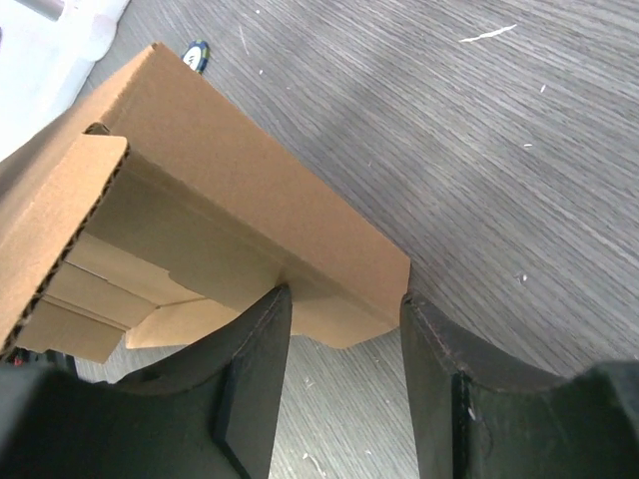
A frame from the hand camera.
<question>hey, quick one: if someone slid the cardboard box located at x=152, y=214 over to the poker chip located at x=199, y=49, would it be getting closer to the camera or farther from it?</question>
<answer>Farther</answer>
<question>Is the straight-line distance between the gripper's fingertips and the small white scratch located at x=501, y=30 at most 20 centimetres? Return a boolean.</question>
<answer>True</answer>
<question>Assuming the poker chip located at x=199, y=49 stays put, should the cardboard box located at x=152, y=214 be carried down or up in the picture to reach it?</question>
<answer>Up</answer>
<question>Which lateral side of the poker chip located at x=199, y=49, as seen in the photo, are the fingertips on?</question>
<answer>Right</answer>
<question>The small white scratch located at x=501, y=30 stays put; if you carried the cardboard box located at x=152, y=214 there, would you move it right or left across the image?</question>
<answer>Right</answer>
